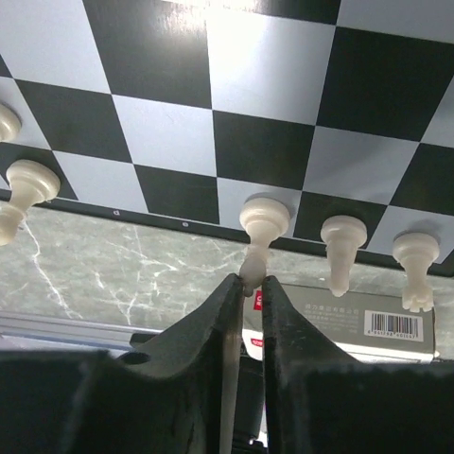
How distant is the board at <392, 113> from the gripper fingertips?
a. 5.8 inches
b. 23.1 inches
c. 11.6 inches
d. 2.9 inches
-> d
